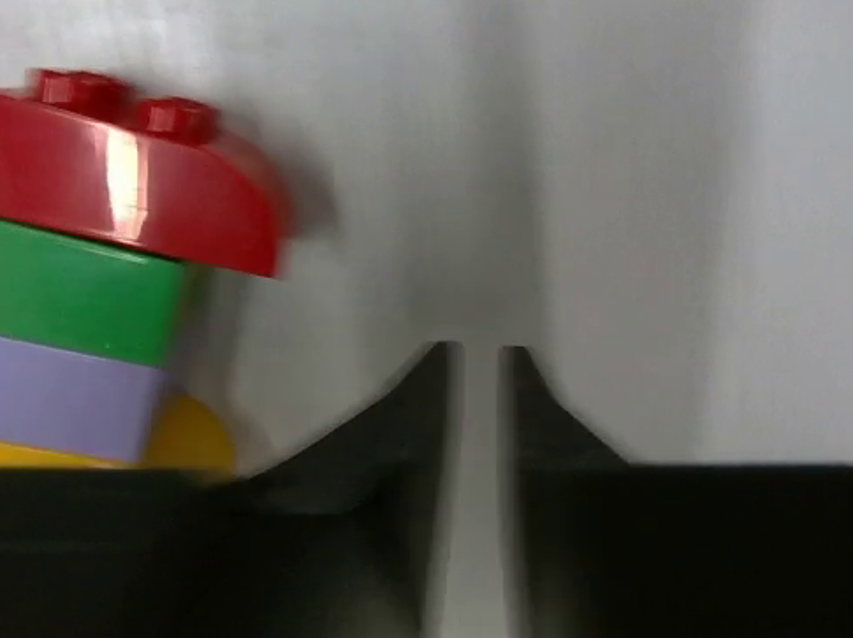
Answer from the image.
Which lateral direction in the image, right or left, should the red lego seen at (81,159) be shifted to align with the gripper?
Right.
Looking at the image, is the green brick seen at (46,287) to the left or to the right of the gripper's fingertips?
Left.
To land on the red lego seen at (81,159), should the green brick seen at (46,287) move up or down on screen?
Up.
